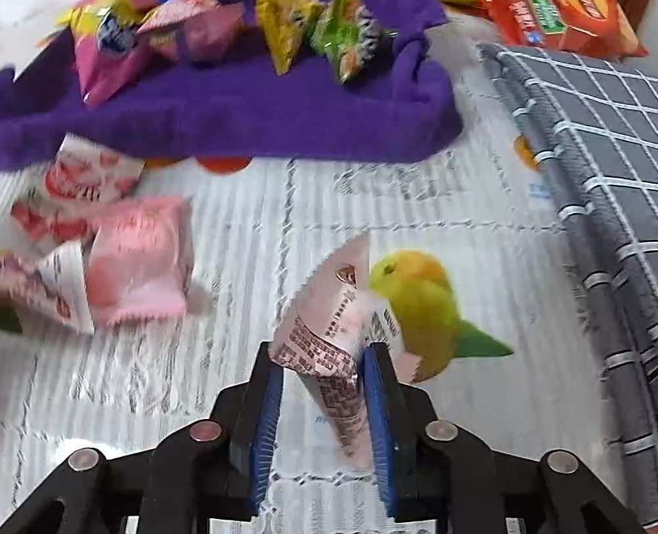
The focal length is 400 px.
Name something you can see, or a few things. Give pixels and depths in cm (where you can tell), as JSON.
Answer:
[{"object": "tablecloth", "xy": [250, 226], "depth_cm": 20.4}, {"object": "pink snack packet", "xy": [335, 331]}, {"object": "purple towel", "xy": [218, 115], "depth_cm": 20.3}]

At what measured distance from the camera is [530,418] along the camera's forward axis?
0.151 meters

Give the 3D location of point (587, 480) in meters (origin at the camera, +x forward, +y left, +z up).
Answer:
(0.056, -0.048, -0.040)

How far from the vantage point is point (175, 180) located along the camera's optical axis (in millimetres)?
219

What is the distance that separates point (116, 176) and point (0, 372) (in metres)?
0.135

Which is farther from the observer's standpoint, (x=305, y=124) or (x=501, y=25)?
(x=501, y=25)

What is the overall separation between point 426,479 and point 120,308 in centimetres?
15.0

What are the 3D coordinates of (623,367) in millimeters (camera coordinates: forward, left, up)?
(148, -138, -49)

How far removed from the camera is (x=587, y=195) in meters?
0.183

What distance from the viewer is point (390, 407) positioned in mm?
84

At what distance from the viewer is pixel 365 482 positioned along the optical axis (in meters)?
0.141

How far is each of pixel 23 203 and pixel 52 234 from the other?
0.107ft

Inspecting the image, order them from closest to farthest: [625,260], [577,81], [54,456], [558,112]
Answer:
[54,456] → [625,260] → [558,112] → [577,81]

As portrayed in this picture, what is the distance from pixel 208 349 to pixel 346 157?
0.128 m

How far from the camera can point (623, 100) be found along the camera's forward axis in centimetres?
23.7

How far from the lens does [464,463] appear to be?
0.216 feet

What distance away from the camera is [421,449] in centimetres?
7.3

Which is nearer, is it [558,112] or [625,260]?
[625,260]
